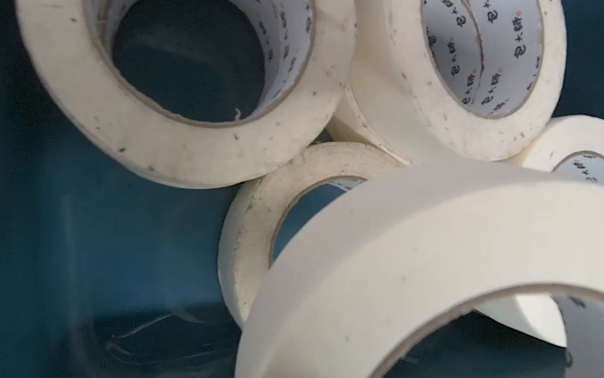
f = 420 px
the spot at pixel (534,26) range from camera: 218mm
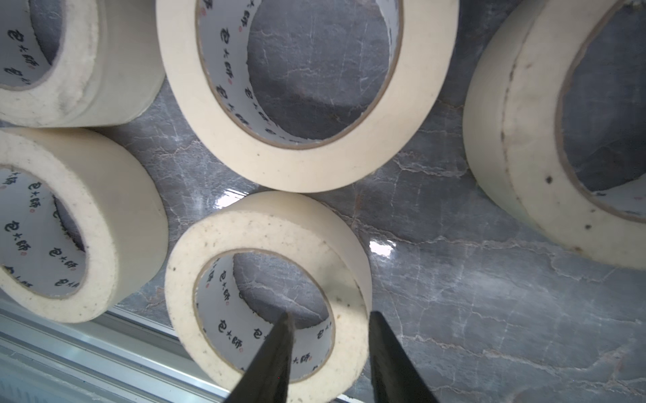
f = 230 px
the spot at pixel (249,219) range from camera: 104mm
